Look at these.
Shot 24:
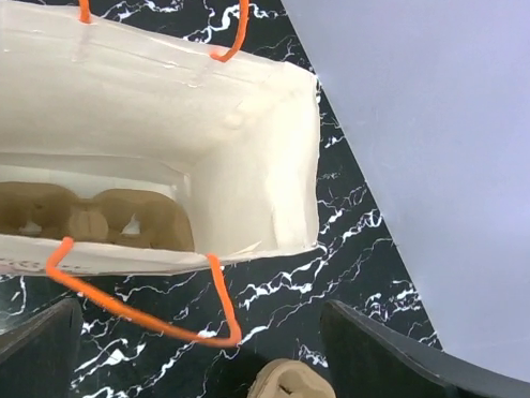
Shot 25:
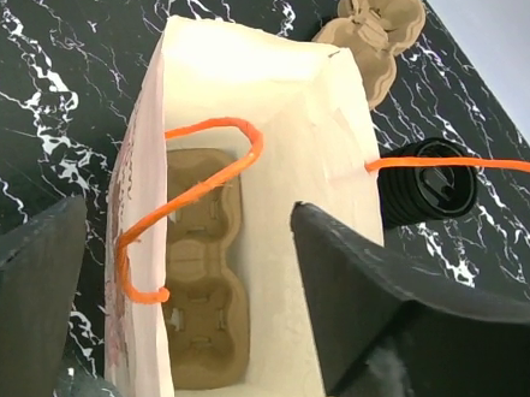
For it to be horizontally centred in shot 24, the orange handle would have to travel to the right.
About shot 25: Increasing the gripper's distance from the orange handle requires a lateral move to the left.
